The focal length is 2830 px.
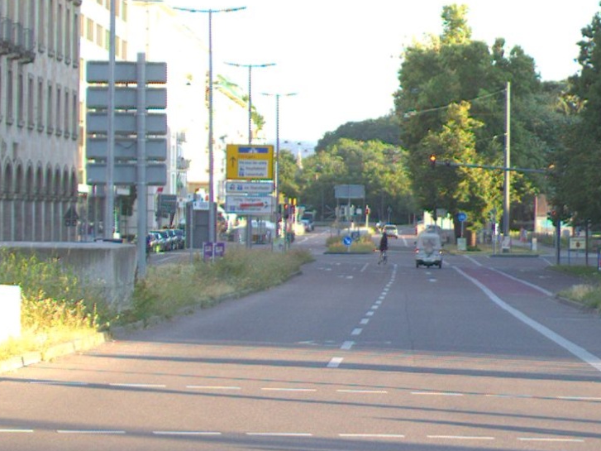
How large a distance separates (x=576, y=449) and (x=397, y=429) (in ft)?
5.76

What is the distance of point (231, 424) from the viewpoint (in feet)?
76.1

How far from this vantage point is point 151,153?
64240mm

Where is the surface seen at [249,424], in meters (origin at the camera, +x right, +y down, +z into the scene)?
(-0.42, 1.61, 23.27)

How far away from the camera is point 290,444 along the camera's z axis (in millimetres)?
21697

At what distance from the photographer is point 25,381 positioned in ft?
88.5

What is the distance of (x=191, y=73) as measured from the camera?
64303 mm

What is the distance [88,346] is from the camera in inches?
1344

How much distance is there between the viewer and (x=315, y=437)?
73.6 feet

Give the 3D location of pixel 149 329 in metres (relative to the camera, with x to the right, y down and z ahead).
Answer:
(-2.12, 1.45, 39.96)

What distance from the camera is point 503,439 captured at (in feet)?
74.7

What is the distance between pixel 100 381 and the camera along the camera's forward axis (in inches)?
1118

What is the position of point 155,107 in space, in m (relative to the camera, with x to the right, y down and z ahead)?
(-3.27, -2.63, 64.23)
